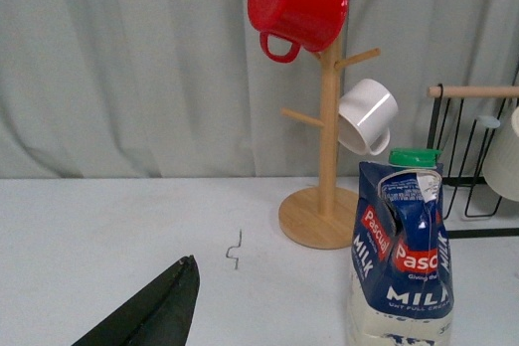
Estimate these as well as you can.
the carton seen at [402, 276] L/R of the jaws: Right.
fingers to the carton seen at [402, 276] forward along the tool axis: 0.10 meters.
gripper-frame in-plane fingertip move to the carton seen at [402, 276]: Right by 0.04 meters; down by 0.10 meters.
